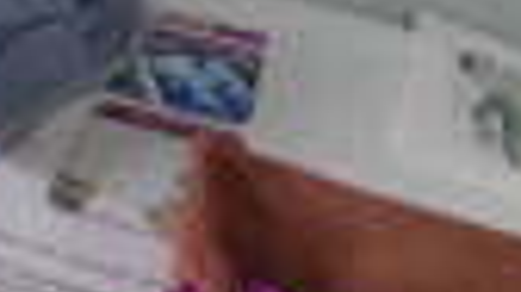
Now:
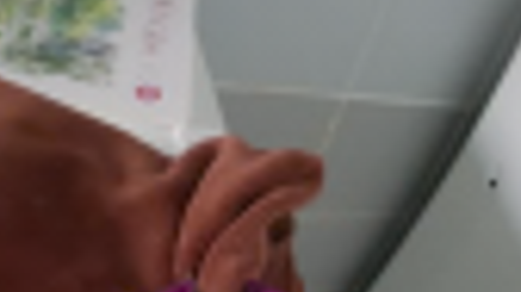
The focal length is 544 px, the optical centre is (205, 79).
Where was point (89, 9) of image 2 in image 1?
out of view
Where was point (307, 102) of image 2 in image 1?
out of view
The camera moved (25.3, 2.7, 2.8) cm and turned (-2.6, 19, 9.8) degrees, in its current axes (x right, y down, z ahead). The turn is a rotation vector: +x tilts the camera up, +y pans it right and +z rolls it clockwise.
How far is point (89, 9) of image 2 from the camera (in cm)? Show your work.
Match in image 1: out of view, so can't triangulate
Depth ~ 36.9 cm
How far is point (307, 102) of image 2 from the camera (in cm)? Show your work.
Match in image 1: out of view, so can't triangulate
Depth ~ 58.8 cm
